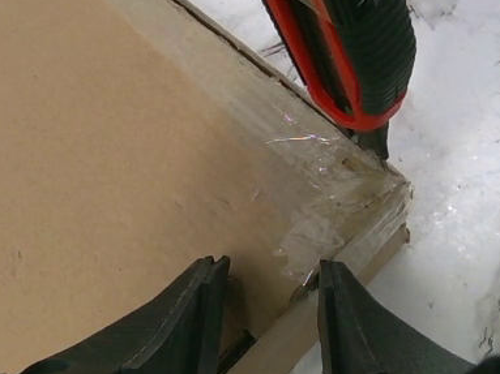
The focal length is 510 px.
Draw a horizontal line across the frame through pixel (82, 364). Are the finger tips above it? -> Yes.
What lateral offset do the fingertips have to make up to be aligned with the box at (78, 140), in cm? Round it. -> 7 centimeters left.
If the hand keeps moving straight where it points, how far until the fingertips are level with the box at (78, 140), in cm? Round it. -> 5 centimeters.
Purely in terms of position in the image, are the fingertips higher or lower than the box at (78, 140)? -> Lower.
